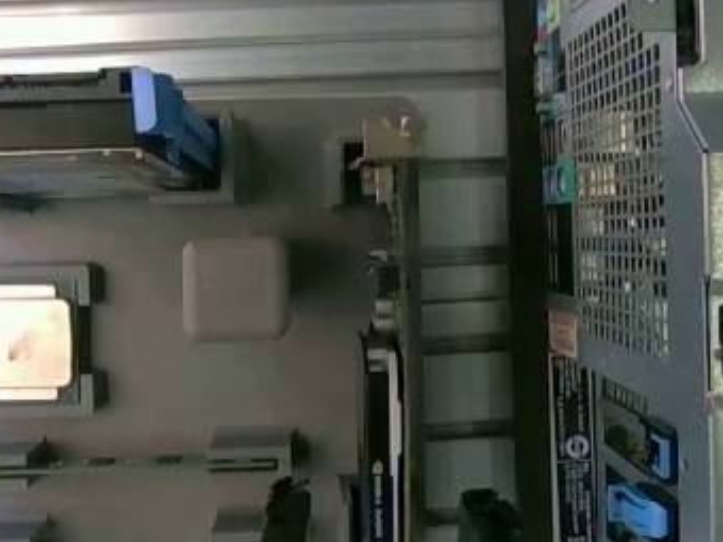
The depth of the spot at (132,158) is 0.23 m.
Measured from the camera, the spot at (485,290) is 0.38 m away.
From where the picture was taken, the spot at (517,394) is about 0.37 m away.
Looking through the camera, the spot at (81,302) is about 0.36 m away.
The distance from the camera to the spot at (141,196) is 0.36 m.
